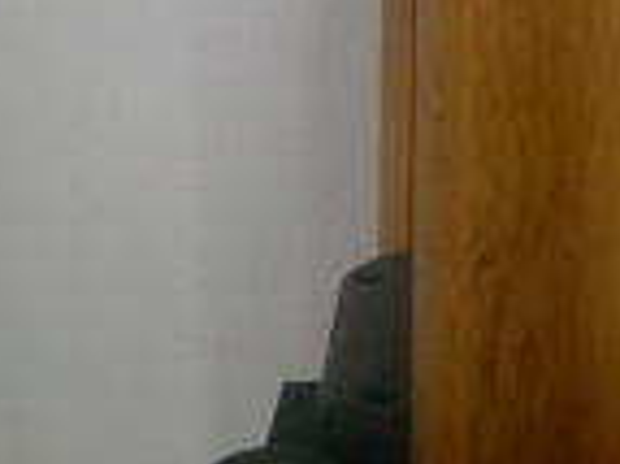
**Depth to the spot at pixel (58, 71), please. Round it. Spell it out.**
eight inches

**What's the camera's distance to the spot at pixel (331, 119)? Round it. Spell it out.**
eight inches

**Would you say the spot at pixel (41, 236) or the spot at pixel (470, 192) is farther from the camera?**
the spot at pixel (41, 236)

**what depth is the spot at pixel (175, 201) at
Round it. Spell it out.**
eight inches

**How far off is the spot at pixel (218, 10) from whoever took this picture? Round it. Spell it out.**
eight inches

